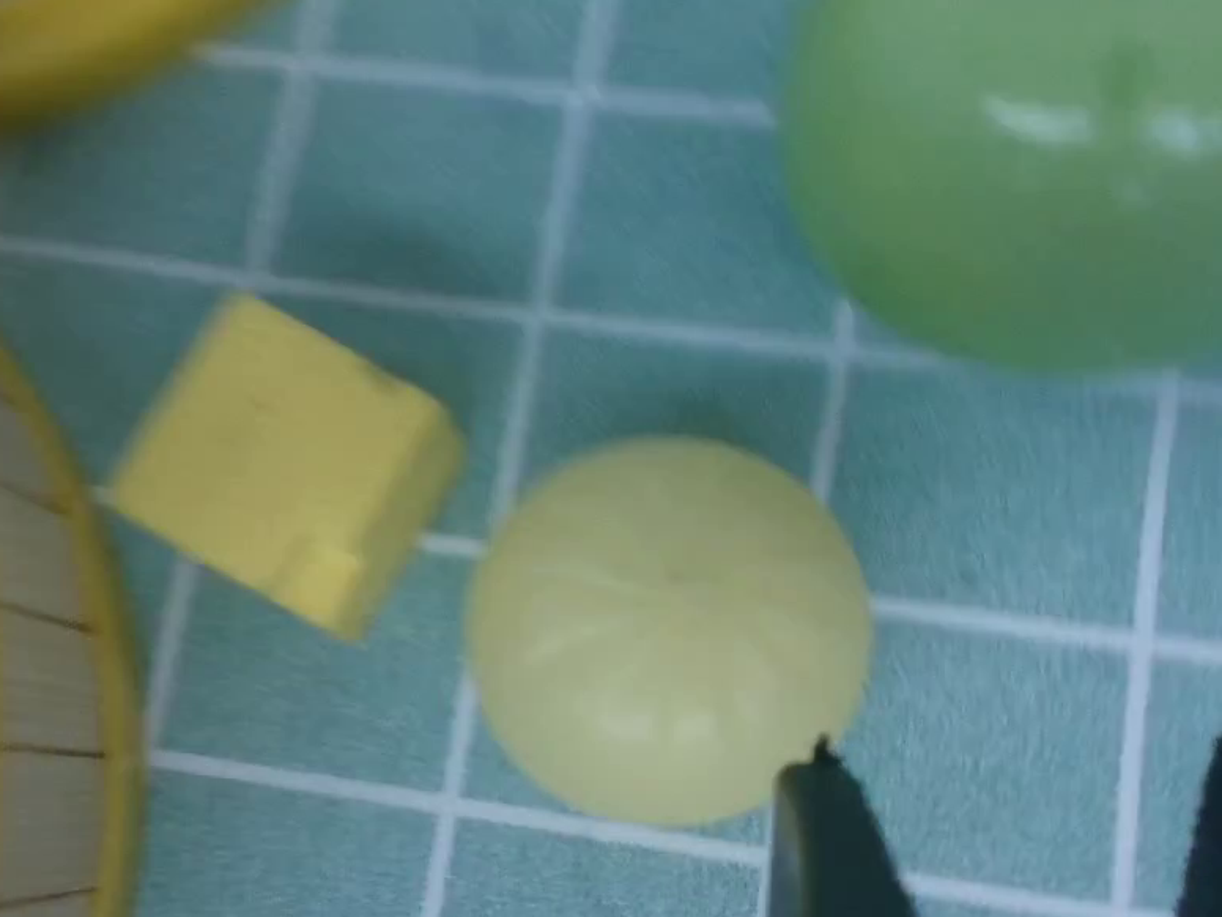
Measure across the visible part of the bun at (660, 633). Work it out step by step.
Physical span ≈ 5.3 cm
Edge pixels: (516, 763), (815, 495)
Apparent span = √((815 − 516)² + (763 − 495)²) = 402 px
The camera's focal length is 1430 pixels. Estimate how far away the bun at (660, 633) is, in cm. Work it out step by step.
Distance from the camera = focal length × physical span / apparent span = 1430 × 5.3 / 402 = 18.9 cm
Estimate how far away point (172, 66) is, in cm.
24.6
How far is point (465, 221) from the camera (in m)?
0.233
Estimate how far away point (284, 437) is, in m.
0.190
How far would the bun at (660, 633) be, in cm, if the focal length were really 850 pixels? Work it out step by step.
Distance from the camera = focal length × physical span / apparent span = 850 × 5.3 / 402 = 11.2 cm
